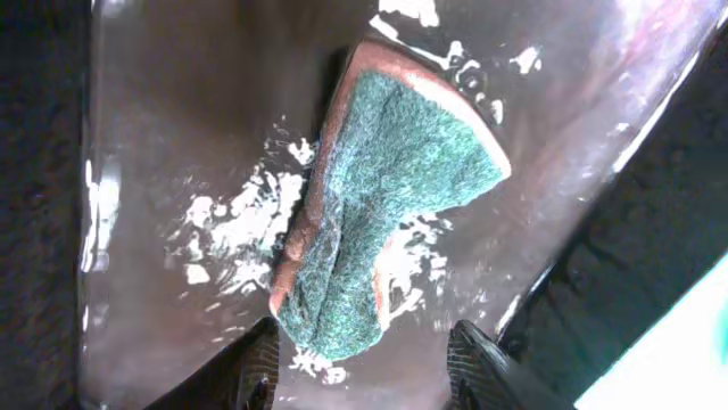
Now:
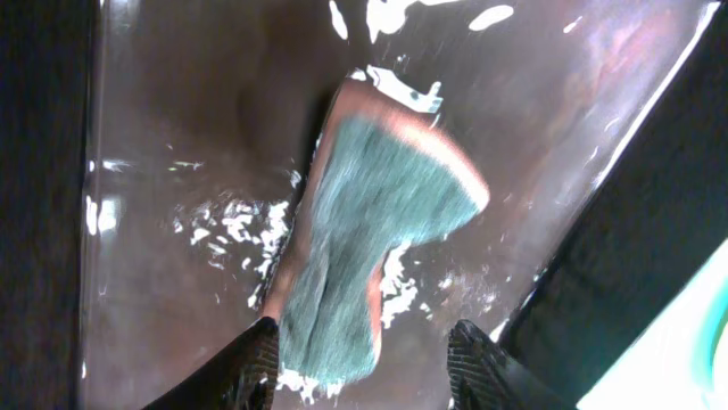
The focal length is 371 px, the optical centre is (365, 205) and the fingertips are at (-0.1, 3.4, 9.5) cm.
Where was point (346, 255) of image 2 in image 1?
[361, 222]
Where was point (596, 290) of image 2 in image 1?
[618, 267]
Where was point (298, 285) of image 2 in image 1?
[309, 254]
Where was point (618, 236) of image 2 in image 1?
[645, 212]
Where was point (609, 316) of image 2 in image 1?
[631, 290]
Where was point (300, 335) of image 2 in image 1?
[310, 306]
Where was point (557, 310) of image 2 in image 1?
[575, 286]
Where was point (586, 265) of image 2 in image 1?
[607, 242]
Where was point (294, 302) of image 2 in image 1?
[304, 273]
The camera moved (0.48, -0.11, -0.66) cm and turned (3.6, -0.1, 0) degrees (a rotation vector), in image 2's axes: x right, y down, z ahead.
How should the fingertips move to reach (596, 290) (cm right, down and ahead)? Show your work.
Same point in image 1: (618, 267)
Lens distortion: small
Without the rotation = (618, 267) rotated by (-3.6, 0.1, 0) degrees = (622, 291)
Disparity in x = 622 - 596 = 26 px
Pixels from centre = 622 - 365 = 257 px
Depth = (focal length * move right - pixels from centre * move ahead) / disparity = (371 * 0.48 - 257 * (-0.66)) / 26 = (178.08 - (-169.62)) / 26 = 347.7 / 26 = 13.4 cm
Right of the camera = (x - centre x) * depth / focal length = (596 - 365) * 13.4 / 371 = 8.3 cm
Down from the camera = (y - centre y) * depth / focal length = (290 - 205) * 13.4 / 371 = 3.1 cm
From the fingertips = (right, down, depth) - fingertips = (8.3, 3.1, 13.4) - (-0.1, 3.4, 9.5) = (8.4, -0.3, 3.9) cm
Would the fingertips close on that exact spot? no
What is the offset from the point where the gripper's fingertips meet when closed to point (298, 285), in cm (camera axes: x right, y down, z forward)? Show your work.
Same point in image 1: (309, 254)
Lens distortion: small
Without the rotation = (309, 254) rotated by (-3.6, 0.1, 0) degrees = (309, 278)
Disparity in x = 309 - 298 = 11 px
Pixels from centre = 309 - 365 = -56 px
Depth = (focal length * move right - pixels from centre * move ahead) / disparity = (371 * 0.48 - (-56) * (-0.66)) / 11 = (178.08 - 36.96) / 11 = 141.12 / 11 = 12.8 cm
Right of the camera = (x - centre x) * depth / focal length = (298 - 365) * 12.8 / 371 = -2.3 cm
Down from the camera = (y - centre y) * depth / focal length = (285 - 205) * 12.8 / 371 = 2.8 cm
From the fingertips = (right, down, depth) - fingertips = (-2.3, 2.8, 12.8) - (-0.1, 3.4, 9.5) = (-2.2, -0.6, 3.3) cm
Would the fingertips close on that exact spot? no
